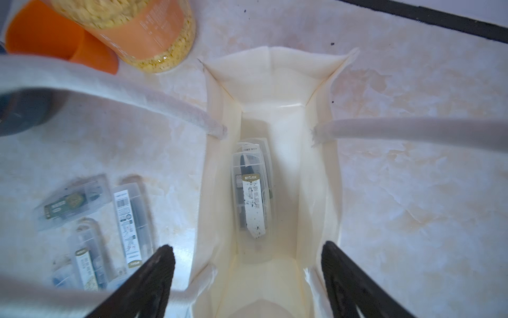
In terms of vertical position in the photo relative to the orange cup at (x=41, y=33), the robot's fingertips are further down.
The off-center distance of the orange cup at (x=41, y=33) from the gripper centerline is 32.1 cm left.
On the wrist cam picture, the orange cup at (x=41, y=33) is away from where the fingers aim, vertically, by 12.1 cm up.
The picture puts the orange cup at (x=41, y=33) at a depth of 27.3 cm.
